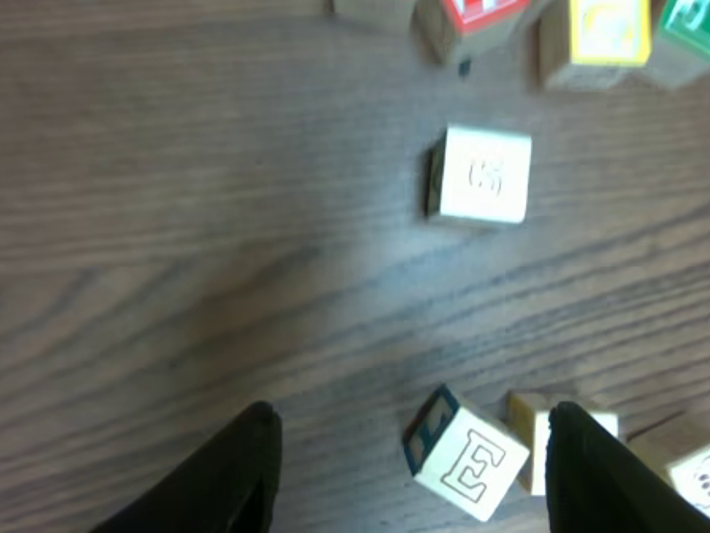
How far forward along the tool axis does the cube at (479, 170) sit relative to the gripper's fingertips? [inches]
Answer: 4.0 inches.
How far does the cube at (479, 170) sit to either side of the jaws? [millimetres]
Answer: 26 millimetres to the right.
